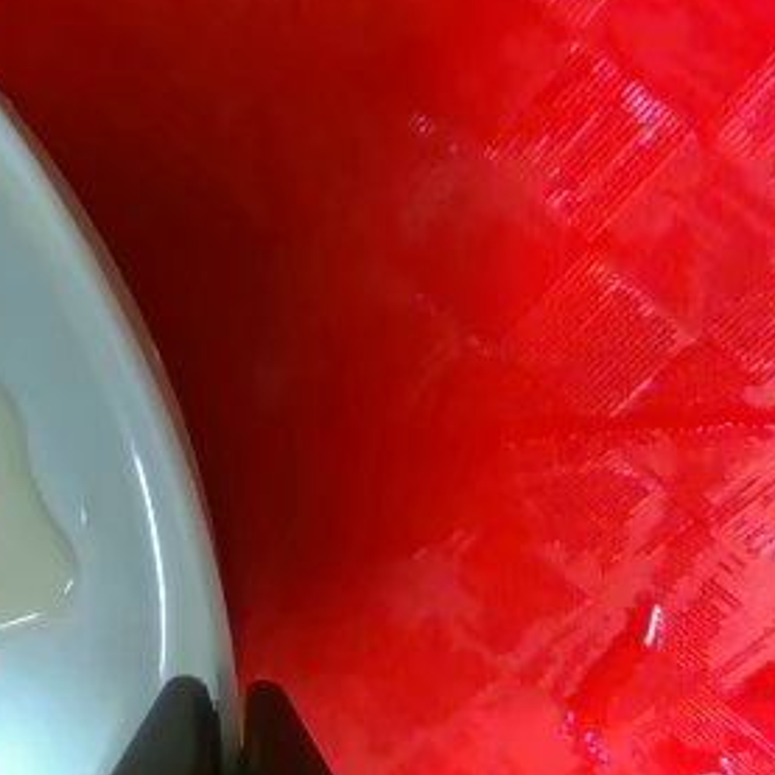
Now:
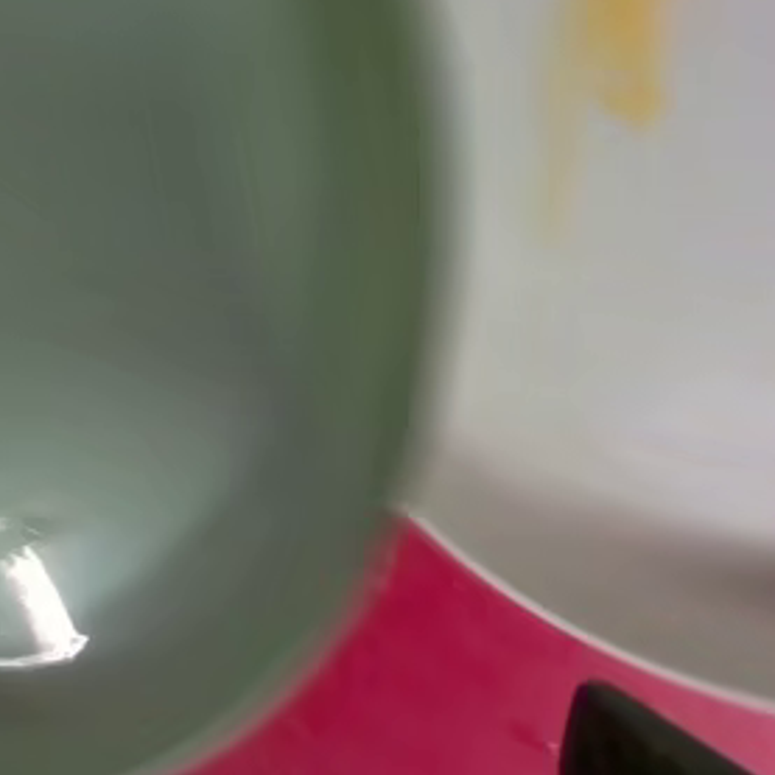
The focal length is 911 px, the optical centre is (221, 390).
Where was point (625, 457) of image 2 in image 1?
out of view
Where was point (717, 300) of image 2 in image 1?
out of view
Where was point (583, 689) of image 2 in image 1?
on the gripper
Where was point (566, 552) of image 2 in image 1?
out of view
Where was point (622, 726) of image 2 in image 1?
on the gripper
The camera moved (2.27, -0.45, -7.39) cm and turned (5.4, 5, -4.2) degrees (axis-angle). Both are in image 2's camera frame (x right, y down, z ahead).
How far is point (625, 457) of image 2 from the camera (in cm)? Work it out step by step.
Match in image 1: out of view, so can't triangulate
Depth by eye ≈ 14.5 cm
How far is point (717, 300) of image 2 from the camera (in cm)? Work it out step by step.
Match in image 1: out of view, so can't triangulate
Depth by eye ≈ 13.6 cm
